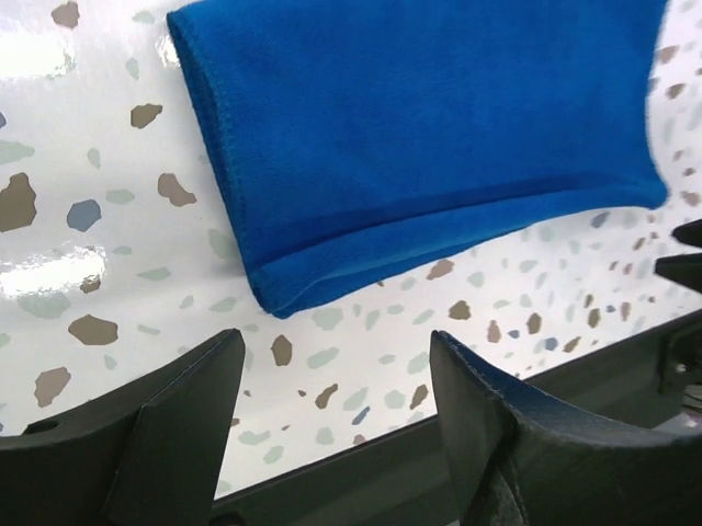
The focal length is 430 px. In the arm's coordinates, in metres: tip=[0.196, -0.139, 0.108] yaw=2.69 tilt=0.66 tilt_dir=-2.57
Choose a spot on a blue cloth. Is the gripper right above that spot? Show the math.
Blue cloth: at (386, 136)
Spot straight below the gripper: (280, 272)
Gap right in the picture ≈ 0.063 m
Gap up in the picture ≈ 0.067 m
Picture right, in the arm's axes = (cos(yaw), sin(yaw)) = (cos(2.69), sin(2.69)) = (-0.900, 0.436)
Picture up, in the arm's axes = (-sin(yaw), cos(yaw)) = (-0.436, -0.900)
Move = gap right × picture right + gap up × picture up = 0.063 × (-0.900, 0.436) + 0.067 × (-0.436, -0.900) = (-0.086, -0.033) m
Goal = tip + move = (0.196, -0.139) + (-0.086, -0.033) = (0.110, -0.172) m
Distance to move = √((-0.086)² + (-0.033)²) = 0.092 m
Lined up (within 0.02 m)? 0.092 ≥ 0.02, so no
